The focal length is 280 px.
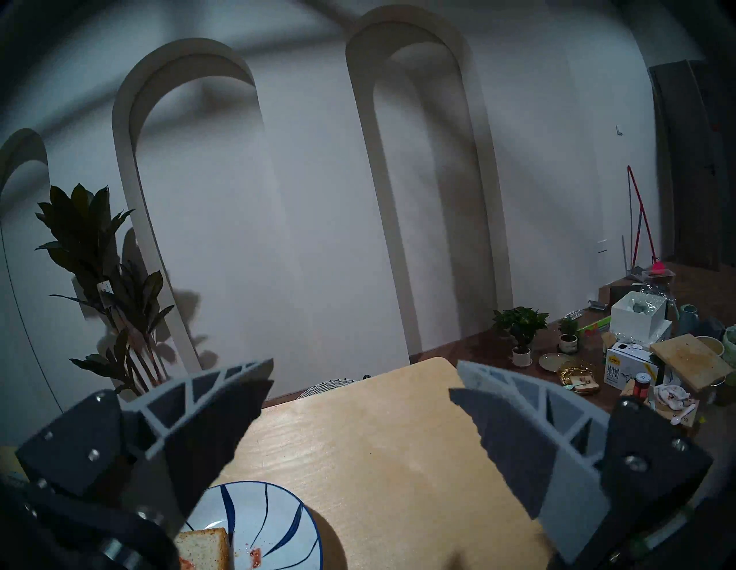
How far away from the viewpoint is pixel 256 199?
157.5 cm

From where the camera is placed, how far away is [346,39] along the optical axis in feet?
4.356

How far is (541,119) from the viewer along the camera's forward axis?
162.6 cm

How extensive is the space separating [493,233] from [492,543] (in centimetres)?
190.0

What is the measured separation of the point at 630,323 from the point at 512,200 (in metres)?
0.963

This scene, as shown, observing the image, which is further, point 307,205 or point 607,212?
point 607,212

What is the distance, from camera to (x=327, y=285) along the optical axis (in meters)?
1.568

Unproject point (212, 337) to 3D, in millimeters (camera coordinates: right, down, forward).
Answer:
(-948, 327, 1682)

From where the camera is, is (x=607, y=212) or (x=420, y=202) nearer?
(x=420, y=202)

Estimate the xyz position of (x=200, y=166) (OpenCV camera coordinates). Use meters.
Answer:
(-0.931, -0.676, 1.478)

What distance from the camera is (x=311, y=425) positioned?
401mm

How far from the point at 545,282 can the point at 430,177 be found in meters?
1.082

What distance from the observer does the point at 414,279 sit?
6.135ft

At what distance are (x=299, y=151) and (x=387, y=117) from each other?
62.9 centimetres

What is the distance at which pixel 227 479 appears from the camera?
1.071 ft

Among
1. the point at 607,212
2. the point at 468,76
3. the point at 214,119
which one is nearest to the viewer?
the point at 214,119

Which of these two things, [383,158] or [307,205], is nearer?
[307,205]

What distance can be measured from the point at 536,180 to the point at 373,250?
117.2 cm

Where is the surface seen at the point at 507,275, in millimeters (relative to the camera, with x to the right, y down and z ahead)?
(955, -61, 1815)

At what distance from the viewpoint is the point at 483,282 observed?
1978 millimetres

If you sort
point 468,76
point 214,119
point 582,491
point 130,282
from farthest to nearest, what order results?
point 468,76
point 214,119
point 130,282
point 582,491

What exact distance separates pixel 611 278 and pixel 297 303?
9.020 feet

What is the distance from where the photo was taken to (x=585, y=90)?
188.7cm
